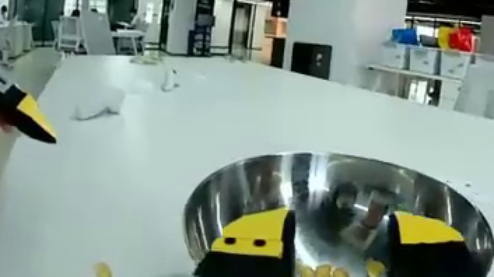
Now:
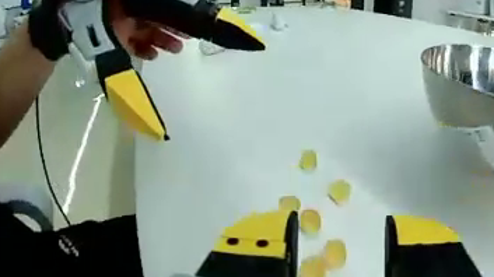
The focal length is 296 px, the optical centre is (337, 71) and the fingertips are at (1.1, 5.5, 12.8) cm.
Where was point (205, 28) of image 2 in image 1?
[13, 117]
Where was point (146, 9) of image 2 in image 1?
out of view
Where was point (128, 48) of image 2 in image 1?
out of view
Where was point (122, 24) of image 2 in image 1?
out of view
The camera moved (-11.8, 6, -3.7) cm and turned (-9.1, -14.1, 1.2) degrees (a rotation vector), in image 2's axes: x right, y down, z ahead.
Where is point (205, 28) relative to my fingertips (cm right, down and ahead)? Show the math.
In image 1: (13, 117)
Lens distortion: too large to triangulate
Depth ≈ 22.3 cm
Right of the camera ≈ -10.8 cm
Down from the camera ≈ -3.5 cm
From the fingertips = (right, down, depth) - fingertips = (-10.8, -3.5, 22.3) - (1.1, 5.5, 12.8) = (-11.9, -9.0, 9.5) cm
Between the fingers? no
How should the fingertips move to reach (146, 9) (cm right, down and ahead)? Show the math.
In image 1: out of view, so can't triangulate
Depth ≈ 20.7 cm
Right of the camera ≈ -16.1 cm
Down from the camera ≈ -5.3 cm
From the fingertips = (right, down, depth) - fingertips = (-16.1, -5.3, 20.7) - (1.1, 5.5, 12.8) = (-17.2, -10.8, 7.9) cm
Between the fingers? no
